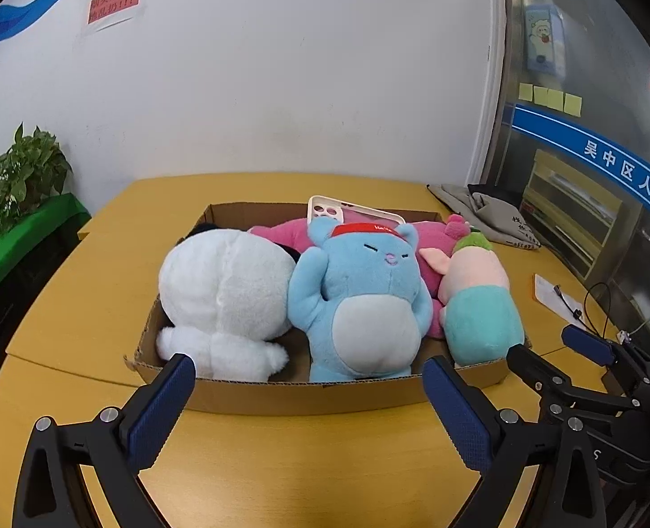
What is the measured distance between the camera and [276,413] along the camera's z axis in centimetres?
24.2

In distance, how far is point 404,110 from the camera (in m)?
0.811

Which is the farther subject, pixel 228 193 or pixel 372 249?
pixel 228 193

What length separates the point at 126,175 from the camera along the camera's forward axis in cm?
78.1

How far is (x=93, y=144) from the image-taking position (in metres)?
0.671

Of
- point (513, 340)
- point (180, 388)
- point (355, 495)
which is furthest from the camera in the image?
point (513, 340)

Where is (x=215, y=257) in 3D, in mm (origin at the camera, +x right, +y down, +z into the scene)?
(-99, -6, 235)

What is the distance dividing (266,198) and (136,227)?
0.343 meters

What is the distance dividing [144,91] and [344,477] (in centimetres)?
107.8

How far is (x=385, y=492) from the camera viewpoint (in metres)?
0.189

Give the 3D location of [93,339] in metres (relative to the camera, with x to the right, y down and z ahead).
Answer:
(-0.326, 0.104, 0.273)

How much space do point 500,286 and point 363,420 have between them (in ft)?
0.713

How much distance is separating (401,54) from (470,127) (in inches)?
15.26

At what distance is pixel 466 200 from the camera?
75.9 cm

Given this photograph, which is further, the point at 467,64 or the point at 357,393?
the point at 467,64

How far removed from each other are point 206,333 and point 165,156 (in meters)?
0.836

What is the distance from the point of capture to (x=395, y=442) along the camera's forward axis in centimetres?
23.6

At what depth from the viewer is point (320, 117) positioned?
802 millimetres

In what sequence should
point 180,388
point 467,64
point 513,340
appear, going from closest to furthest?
point 180,388
point 513,340
point 467,64

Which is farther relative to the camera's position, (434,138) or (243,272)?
(434,138)

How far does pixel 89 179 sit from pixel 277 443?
1143 millimetres

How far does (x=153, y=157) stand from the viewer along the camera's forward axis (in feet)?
2.541

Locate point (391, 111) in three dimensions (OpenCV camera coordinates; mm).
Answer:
(234, -520, 811)
